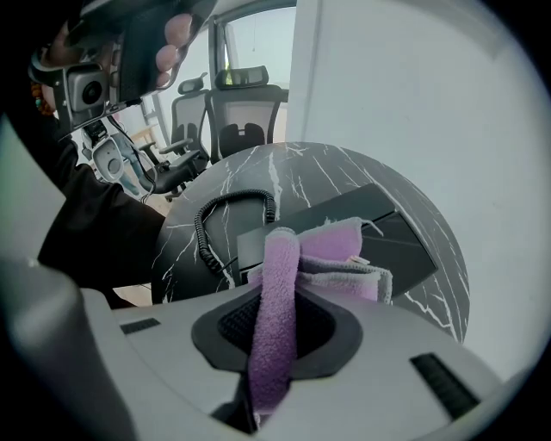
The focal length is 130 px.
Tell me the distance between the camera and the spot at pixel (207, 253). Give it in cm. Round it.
17

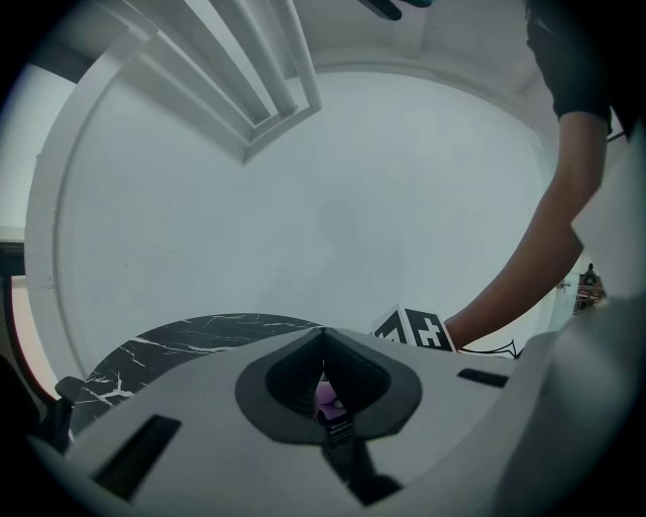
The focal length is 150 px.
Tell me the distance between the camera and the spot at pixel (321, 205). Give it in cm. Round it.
82

